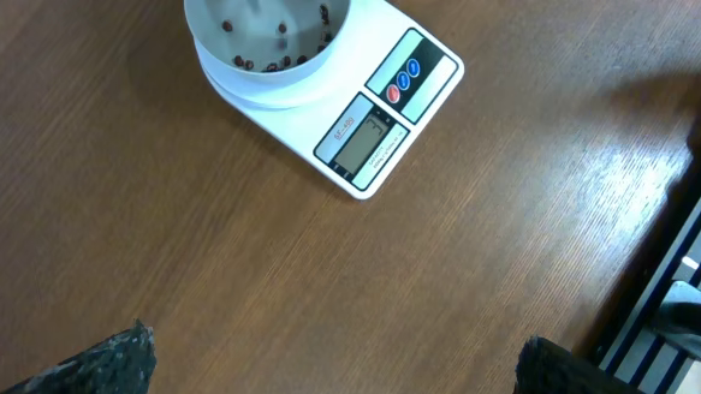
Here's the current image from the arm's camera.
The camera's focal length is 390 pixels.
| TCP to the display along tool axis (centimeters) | 25 |
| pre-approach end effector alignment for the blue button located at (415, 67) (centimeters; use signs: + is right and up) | (+6, +4) |
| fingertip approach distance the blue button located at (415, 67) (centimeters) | 29 |
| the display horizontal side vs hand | right |
